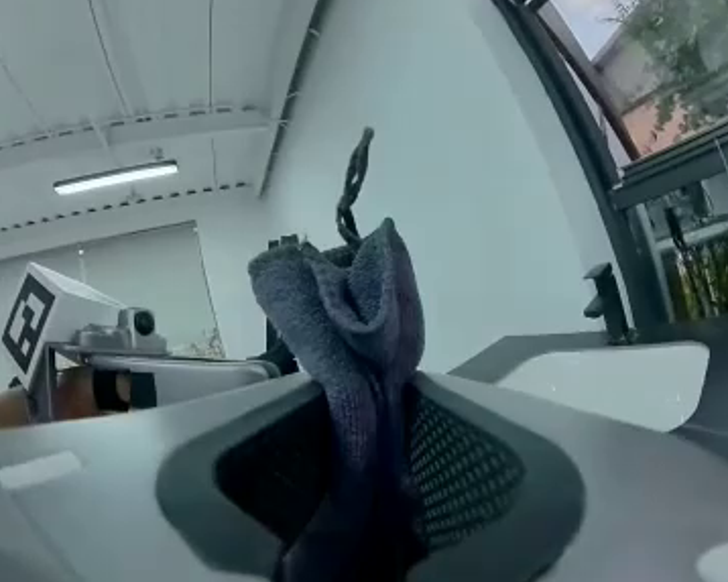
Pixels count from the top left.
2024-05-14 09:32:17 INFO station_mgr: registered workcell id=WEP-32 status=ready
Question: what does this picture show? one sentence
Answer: A dark blue-grey cloth with a loop is seen close up from a gripper camera in a bright room with a white basin and a window on the right.

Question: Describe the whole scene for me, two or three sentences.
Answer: A wide-angle wrist view shows a dark blue-grey cloth with a hanging loop standing up in the middle, in front of a dark mesh-textured opening. To the right are a white basin with a dark faucet and a dark-framed window with greenery outside, and to the left is a white block with a square marker beside a small camera-like device. The room has pale walls and a white ceiling with a lit tube light.

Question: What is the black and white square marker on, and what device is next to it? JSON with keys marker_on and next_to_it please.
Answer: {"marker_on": "white box-shaped block", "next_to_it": "small silver camera-like device"}

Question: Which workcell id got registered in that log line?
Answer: The registered workcell id is WEP-32.

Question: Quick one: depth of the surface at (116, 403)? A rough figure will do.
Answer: Roughly 136 millimeters from the viewpoint.

